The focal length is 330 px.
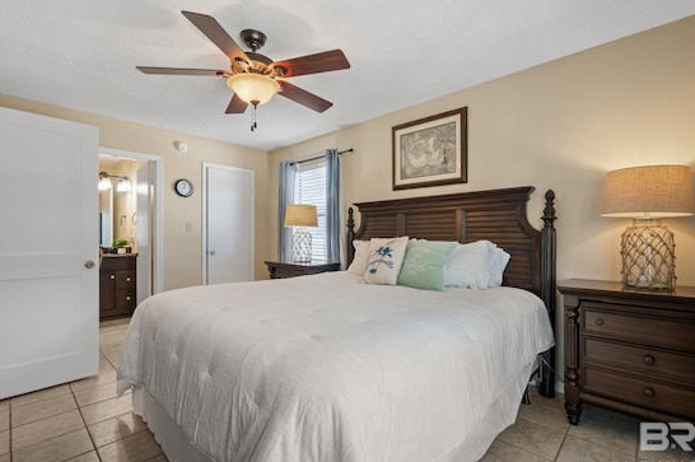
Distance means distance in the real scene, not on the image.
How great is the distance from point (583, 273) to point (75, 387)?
13.0ft

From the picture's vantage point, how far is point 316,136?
4.44 metres

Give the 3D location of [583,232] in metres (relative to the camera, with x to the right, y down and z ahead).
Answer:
(1.71, 0.01, 2.30)

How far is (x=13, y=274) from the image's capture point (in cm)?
254

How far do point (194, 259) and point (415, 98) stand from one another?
135 inches

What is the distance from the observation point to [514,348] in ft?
5.75

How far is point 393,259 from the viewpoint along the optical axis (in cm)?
257

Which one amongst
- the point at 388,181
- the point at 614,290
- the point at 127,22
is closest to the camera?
the point at 614,290

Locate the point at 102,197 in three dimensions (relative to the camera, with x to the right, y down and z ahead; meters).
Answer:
(-4.26, -0.57, 5.90)

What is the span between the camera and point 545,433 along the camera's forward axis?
6.16ft

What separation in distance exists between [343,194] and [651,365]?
313 centimetres

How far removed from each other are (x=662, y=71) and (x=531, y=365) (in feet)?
6.80

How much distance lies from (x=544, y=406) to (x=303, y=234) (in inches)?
129

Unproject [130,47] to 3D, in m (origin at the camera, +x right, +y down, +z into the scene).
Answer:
(-1.53, -1.30, 2.40)

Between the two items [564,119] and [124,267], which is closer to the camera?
[564,119]

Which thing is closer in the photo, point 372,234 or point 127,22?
point 127,22

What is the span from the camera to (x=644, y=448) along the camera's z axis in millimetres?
1706

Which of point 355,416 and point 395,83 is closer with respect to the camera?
point 355,416

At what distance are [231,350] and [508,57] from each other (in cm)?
268

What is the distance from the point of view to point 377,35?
2182 mm

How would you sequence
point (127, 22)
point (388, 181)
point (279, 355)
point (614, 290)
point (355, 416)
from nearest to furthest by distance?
point (355, 416), point (279, 355), point (614, 290), point (127, 22), point (388, 181)

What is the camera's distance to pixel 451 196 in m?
2.93

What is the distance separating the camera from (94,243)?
9.54ft
